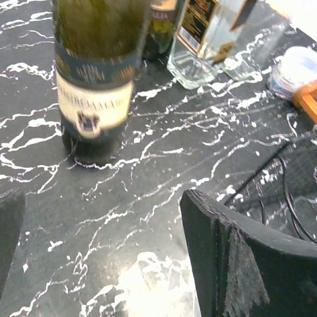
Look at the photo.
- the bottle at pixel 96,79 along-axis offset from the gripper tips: 0.116 meters.
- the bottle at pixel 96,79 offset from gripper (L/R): Left 0.009 meters.
